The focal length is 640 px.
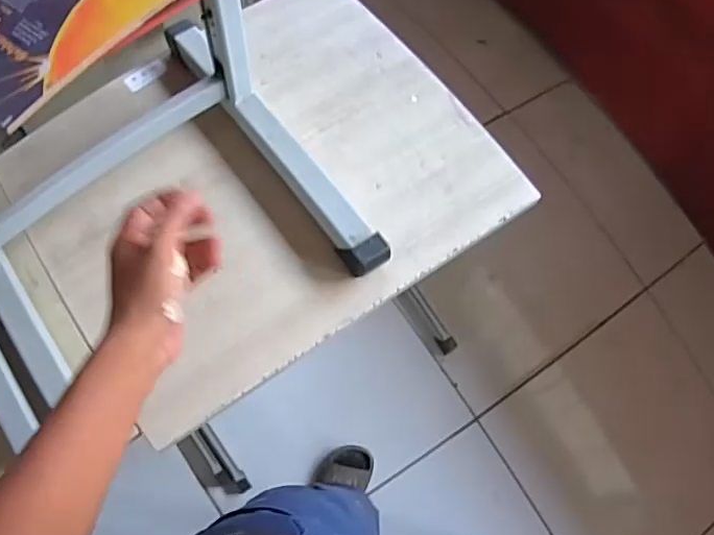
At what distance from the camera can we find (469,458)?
137.7 centimetres

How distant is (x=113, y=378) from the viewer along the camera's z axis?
39.2cm

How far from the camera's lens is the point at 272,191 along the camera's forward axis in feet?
2.682

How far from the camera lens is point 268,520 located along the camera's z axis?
0.540 metres

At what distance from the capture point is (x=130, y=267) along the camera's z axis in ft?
1.397

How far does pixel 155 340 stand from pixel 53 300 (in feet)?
1.386

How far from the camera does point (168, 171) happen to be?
2.635ft

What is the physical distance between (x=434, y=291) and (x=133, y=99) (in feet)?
6.990

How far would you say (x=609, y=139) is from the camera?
1.659 meters

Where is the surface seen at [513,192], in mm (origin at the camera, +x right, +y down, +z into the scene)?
(212, -107, 857)

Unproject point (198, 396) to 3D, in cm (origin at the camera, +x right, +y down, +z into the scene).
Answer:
(-18.6, 15.0, 72.8)

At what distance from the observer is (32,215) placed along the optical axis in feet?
2.439

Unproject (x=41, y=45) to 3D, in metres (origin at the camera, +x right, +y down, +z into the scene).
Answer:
(-0.218, -0.171, 0.405)

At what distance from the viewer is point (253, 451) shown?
1.320 metres

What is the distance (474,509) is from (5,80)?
1.270 meters
